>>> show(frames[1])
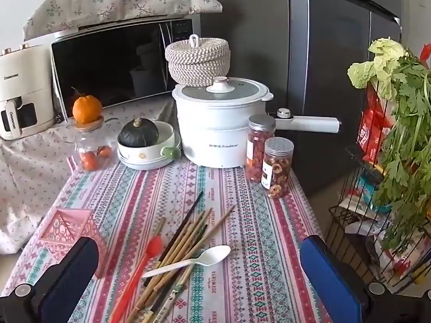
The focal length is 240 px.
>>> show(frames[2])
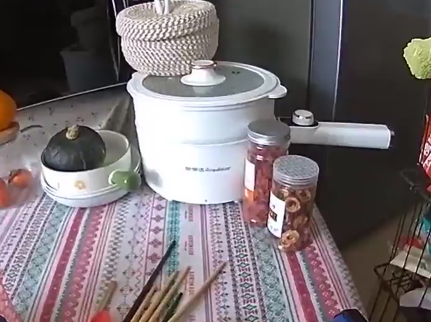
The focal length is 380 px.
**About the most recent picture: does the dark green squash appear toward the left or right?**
left

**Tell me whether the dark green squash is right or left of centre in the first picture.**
left

